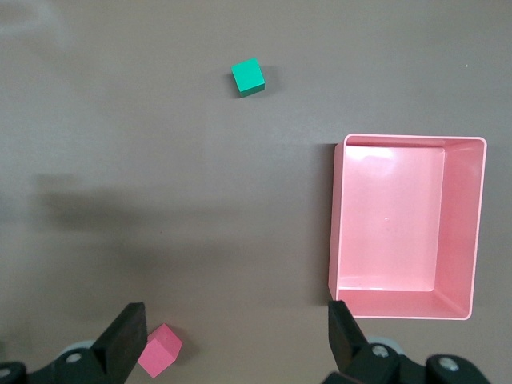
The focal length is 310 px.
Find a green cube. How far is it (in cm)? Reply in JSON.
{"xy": [248, 78], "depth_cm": 55.2}
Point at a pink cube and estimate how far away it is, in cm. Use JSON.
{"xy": [160, 350], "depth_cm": 58.4}
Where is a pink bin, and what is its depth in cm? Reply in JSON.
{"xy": [333, 240], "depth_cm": 60.6}
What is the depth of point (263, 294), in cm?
64.0
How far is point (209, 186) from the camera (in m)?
0.62
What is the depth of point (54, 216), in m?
0.63
